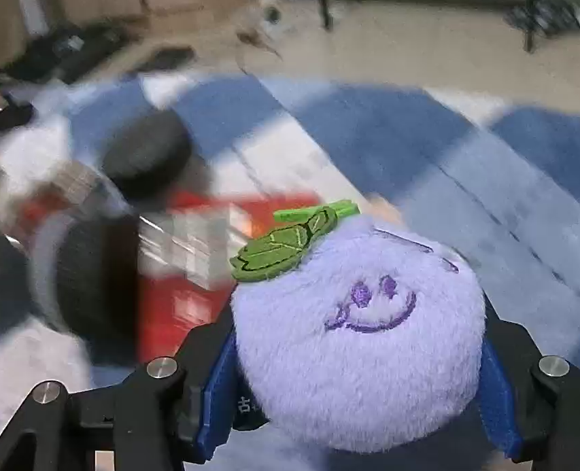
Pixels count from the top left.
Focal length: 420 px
Prompt: Point 285,166 is how far from point 410,336?
(1) 0.069 metres (2) 0.148 metres (3) 0.101 metres (4) 0.216 metres
Response: 4

Prompt: What's the camera depth reading for point 124,64?
(1) 0.878 metres (2) 0.470 metres (3) 1.641 metres
Response: 3

Prompt: Measure point 274,249 to point 124,64, straight line.
(1) 1.853 metres (2) 3.615 metres
Response: 1

Prompt: Which of point 285,166 and point 89,252 is the camera farther from?
(1) point 285,166 (2) point 89,252
Response: 1

Prompt: which is nearer, point 410,336 or point 37,342
(1) point 37,342 (2) point 410,336
Response: 2

